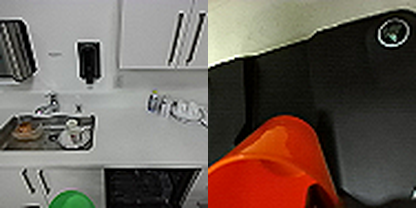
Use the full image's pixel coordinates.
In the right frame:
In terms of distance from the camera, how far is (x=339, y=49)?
16.91 inches

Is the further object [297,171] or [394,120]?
[394,120]

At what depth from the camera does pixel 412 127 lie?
1.225 feet

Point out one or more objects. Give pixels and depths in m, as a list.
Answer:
- orange bowl (264, 171): 0.158 m

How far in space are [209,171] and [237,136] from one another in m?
0.418

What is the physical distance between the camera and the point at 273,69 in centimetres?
54.7

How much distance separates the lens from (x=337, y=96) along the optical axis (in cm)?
42.0

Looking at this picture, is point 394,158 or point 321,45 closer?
point 394,158

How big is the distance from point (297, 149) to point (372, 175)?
11.29 inches

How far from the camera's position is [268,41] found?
2.680 feet

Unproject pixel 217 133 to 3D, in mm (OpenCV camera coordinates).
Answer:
(-264, 84, 542)

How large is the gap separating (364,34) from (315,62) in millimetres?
114

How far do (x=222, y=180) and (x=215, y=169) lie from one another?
1.1cm

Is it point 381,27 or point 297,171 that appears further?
point 381,27

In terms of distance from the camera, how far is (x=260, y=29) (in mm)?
830

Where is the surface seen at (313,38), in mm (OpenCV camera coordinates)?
(2, -148, 453)

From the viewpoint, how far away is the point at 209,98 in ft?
1.874

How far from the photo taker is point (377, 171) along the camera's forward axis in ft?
1.265
